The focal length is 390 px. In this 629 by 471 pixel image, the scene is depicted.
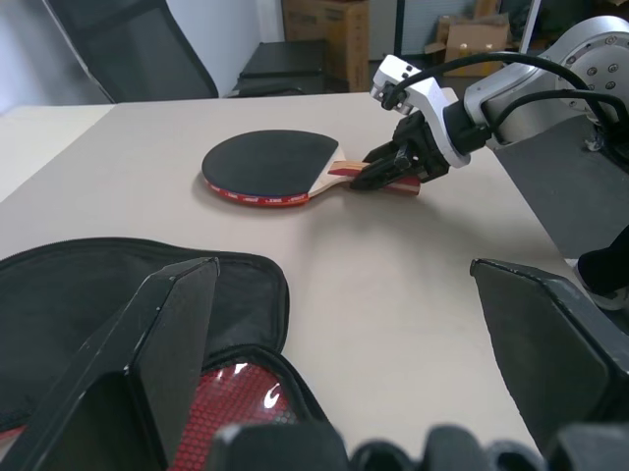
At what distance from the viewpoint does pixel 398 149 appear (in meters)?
0.39

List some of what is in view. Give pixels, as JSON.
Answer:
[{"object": "case", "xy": [119, 285]}]

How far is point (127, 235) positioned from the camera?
414mm

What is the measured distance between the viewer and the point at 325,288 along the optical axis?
322 mm

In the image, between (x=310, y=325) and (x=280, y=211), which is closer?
(x=310, y=325)

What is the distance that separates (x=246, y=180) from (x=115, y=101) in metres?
0.59

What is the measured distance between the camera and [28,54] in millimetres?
839

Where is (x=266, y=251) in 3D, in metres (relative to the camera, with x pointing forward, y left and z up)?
(0.369, 0.042, -0.013)

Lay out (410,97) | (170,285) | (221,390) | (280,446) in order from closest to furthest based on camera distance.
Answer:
1. (280,446)
2. (170,285)
3. (221,390)
4. (410,97)

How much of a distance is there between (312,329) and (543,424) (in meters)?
0.22

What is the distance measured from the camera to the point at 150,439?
63 mm

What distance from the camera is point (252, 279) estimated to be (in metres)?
0.33

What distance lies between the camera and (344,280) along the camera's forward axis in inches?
12.90

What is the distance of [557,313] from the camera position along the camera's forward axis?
68 millimetres

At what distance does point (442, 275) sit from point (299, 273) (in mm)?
123

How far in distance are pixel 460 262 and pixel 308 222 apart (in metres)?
0.15

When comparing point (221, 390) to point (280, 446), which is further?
point (221, 390)

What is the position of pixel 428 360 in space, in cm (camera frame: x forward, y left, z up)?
(25.8, -8.0, -8.3)
